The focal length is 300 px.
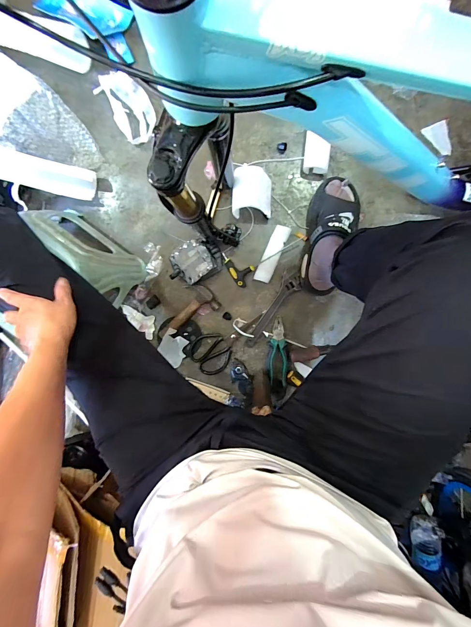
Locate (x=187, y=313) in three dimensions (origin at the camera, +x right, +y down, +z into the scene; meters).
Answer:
(-0.124, -0.001, 0.760)

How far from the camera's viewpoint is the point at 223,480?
0.329 metres

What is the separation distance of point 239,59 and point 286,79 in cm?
3.4

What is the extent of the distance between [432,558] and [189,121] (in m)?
1.004

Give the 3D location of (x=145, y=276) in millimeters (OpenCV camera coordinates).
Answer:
(-238, -99, 779)

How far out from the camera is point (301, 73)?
202 millimetres

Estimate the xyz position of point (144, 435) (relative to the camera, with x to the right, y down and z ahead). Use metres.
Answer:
(-0.140, 0.190, 0.457)

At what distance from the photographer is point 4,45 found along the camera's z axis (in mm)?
728

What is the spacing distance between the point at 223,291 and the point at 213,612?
62.5cm

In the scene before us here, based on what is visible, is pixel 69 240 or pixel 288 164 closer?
pixel 69 240

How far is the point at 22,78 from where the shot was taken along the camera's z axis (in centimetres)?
71.0

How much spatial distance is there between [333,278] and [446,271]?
0.885 feet

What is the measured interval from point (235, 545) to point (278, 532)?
0.039m

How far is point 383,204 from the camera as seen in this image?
2.400 feet

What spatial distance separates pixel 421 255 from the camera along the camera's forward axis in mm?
295

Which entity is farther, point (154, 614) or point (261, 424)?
point (261, 424)

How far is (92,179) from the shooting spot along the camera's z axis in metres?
0.728

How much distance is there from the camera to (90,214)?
0.777 meters

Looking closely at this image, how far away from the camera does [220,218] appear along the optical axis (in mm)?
758

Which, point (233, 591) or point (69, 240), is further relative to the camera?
point (69, 240)

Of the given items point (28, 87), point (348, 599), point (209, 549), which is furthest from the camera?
point (28, 87)

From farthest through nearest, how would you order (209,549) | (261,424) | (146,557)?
(261,424)
(146,557)
(209,549)

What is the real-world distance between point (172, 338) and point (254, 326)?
0.216 m
